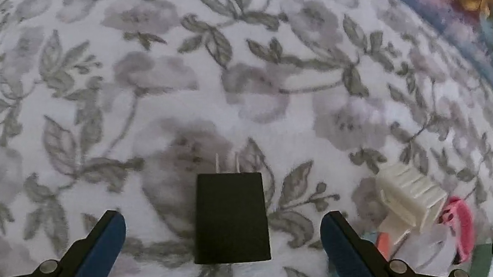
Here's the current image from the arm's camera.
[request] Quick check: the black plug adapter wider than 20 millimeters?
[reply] Yes
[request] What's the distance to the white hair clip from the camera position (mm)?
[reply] 129
